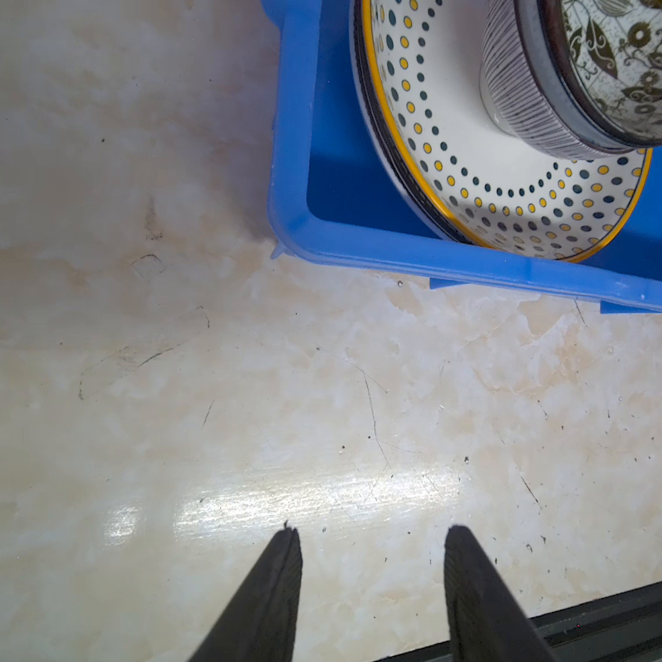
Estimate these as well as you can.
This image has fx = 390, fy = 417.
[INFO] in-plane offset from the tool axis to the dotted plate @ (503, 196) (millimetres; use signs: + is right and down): [85, -51]
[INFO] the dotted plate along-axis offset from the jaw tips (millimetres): 181
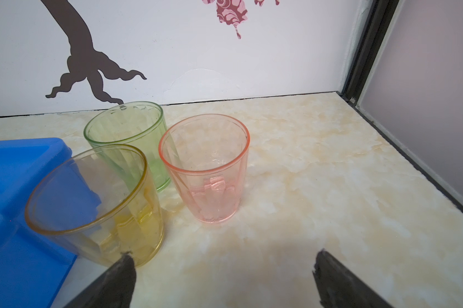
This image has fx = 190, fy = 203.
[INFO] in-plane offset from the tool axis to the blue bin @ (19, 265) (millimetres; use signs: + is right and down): [-148, 41]
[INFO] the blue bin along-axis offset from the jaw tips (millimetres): 27
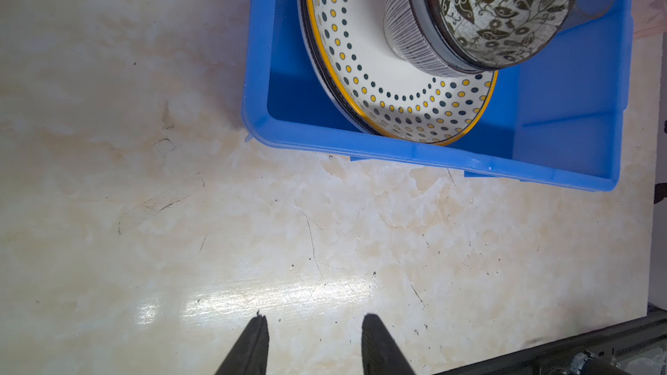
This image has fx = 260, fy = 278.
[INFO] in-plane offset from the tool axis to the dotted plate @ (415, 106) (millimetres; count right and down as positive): [101, -40]
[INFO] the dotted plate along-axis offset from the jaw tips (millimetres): 187
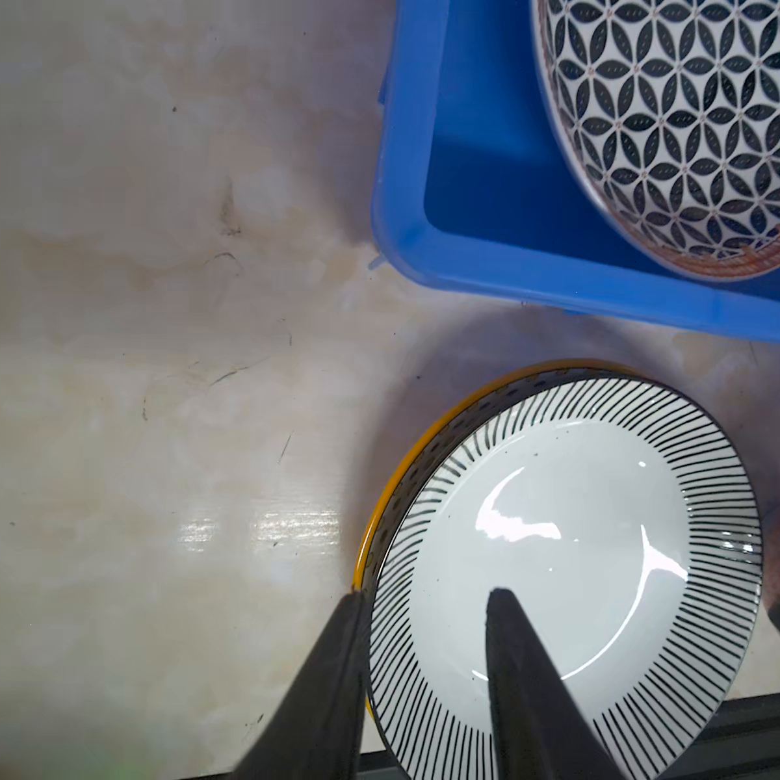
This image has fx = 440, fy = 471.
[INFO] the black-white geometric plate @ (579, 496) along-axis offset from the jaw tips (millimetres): 128
